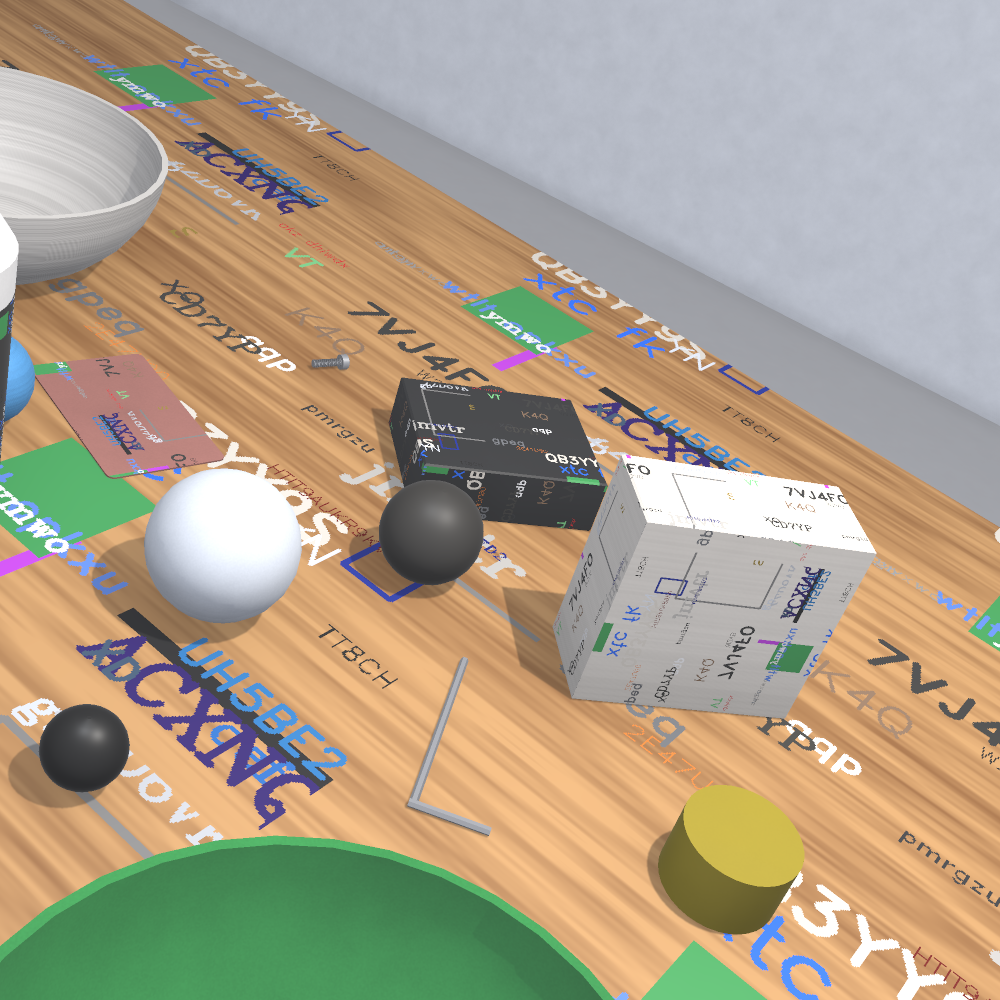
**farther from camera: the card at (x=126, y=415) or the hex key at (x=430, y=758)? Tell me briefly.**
The card, I'd say.

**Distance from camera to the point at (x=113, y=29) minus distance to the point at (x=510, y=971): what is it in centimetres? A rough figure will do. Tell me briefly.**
About 59 cm further away.

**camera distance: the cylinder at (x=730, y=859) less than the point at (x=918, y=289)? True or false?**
true

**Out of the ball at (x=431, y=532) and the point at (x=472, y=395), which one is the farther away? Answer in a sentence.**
The point at (x=472, y=395) is further.

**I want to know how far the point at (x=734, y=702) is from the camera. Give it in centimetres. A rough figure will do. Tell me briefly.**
Depth: 55 cm.

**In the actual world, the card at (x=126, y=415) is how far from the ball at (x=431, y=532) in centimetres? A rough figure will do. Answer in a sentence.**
They're about 16 cm apart.

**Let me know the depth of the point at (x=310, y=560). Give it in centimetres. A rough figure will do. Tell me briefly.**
About 55 cm.

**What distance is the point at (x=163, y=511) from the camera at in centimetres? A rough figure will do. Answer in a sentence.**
It's 48 cm away.

